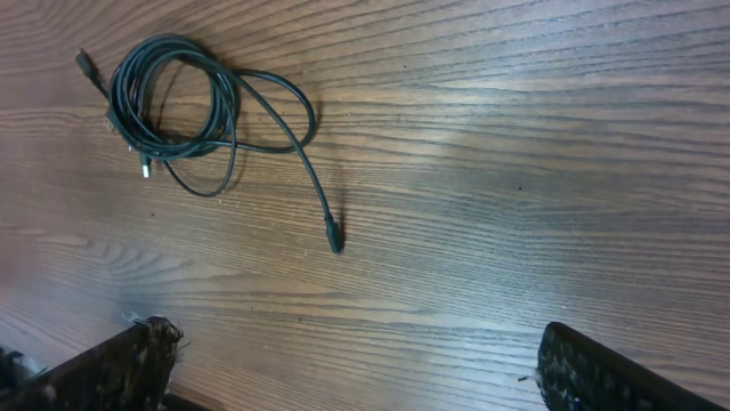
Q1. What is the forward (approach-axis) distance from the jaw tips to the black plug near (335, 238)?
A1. approx. 0.184 metres

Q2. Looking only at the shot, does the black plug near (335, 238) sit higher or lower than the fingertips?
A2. higher

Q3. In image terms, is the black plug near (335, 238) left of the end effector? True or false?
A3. true

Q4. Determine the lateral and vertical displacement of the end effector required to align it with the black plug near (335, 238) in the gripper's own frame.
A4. left 0.021 metres, down 0.075 metres

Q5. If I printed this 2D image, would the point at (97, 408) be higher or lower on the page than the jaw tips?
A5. lower

